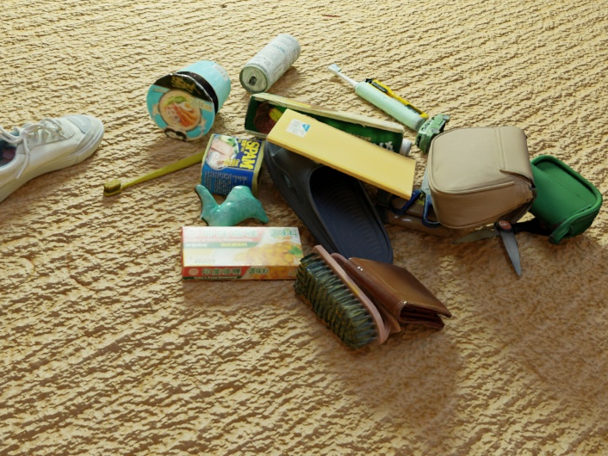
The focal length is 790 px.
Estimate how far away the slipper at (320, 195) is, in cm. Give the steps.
Edge pixels: (265, 142), (392, 261)
Real size across the view ~ 23.9 cm
Size in the image = sqrt((392 - 265)**2 + (261 - 142)**2) = 174 px
Depth = focal length * real size / size in the image = 790 * 23.9 / 174 = 108.5 cm
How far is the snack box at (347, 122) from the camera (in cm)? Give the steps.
Edge pixels: (245, 117), (410, 141)
Real size across the view ~ 25.9 cm
Size in the image = sqrt((410 - 245)**2 + (141 - 117)**2) = 167 px
Depth = focal length * real size / size in the image = 790 * 25.9 / 167 = 122.5 cm
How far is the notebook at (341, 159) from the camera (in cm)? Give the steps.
Edge pixels: (275, 124), (413, 181)
Real size across the view ~ 20.8 cm
Size in the image = sqrt((413 - 275)**2 + (181 - 124)**2) = 149 px
Depth = focal length * real size / size in the image = 790 * 20.8 / 149 = 110.3 cm
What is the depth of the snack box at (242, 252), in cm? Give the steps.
Edge pixels: (181, 252), (303, 253)
Real size across the view ~ 15.9 cm
Size in the image = sqrt((303 - 181)**2 + (253 - 252)**2) = 122 px
Depth = focal length * real size / size in the image = 790 * 15.9 / 122 = 103.0 cm
